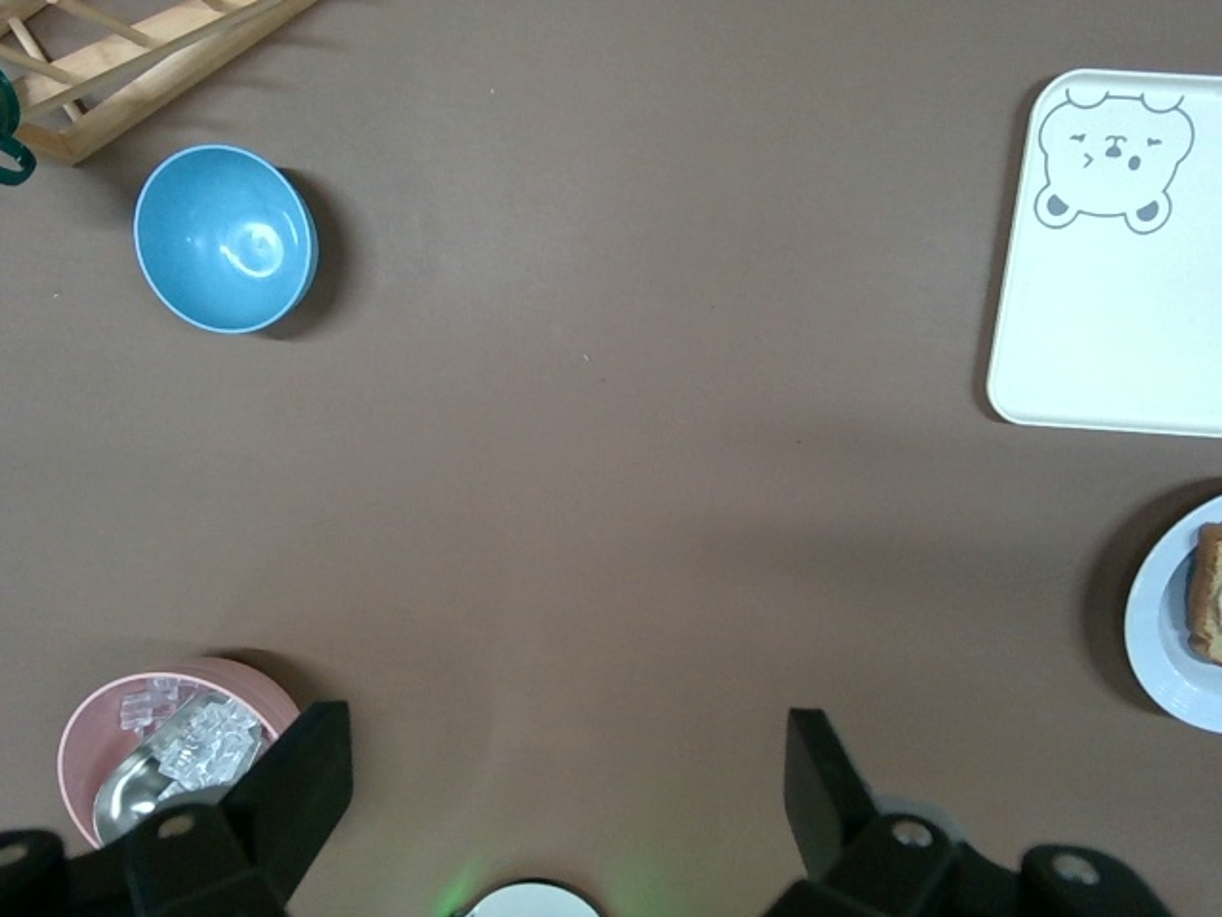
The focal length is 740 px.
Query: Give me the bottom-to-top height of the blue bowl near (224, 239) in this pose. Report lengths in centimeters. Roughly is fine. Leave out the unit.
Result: 5
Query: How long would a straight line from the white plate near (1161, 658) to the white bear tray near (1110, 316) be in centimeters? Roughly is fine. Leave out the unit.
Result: 29
